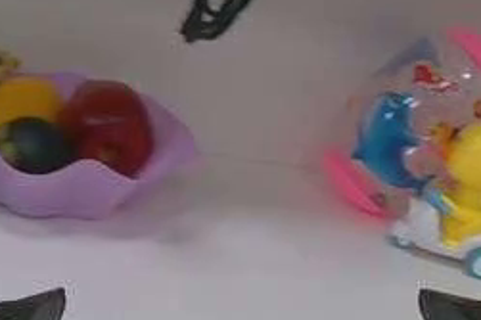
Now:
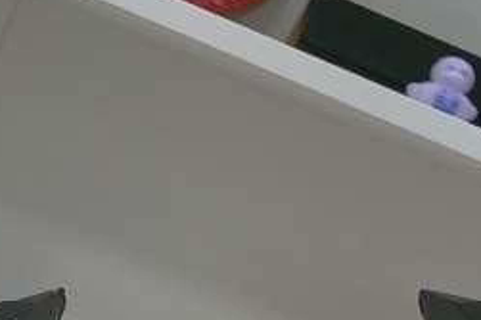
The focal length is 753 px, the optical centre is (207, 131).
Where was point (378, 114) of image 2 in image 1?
out of view
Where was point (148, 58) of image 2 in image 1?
out of view
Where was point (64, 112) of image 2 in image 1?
out of view
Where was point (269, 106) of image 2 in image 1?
out of view
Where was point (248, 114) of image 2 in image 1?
out of view
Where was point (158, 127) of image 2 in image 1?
out of view
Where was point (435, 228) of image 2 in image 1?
out of view
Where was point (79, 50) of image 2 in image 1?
out of view
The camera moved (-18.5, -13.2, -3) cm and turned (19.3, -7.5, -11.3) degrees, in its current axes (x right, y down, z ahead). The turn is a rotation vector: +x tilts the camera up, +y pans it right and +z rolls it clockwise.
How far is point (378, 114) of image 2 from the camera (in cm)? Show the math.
Same point in image 1: out of view, so can't triangulate
Estimated depth ≈ 44.5 cm
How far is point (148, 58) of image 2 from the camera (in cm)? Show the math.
Same point in image 1: out of view, so can't triangulate
Estimated depth ≈ 67.3 cm
